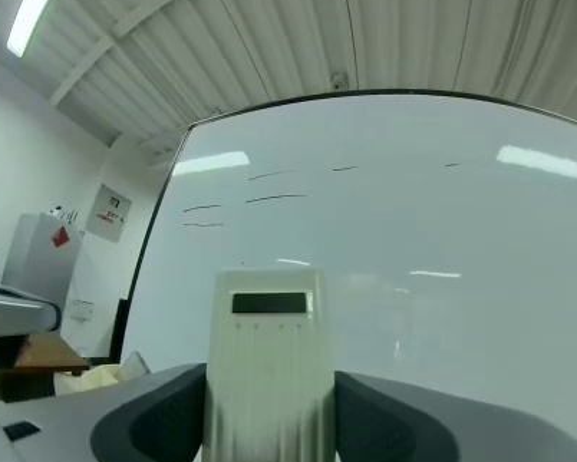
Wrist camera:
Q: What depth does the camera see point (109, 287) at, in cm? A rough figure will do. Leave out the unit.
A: 177
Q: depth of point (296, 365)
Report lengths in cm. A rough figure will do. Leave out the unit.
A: 9
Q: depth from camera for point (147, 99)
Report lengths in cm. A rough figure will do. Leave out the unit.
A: 148
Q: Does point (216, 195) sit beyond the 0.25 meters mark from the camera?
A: Yep.
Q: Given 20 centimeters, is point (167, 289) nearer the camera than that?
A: Nope.
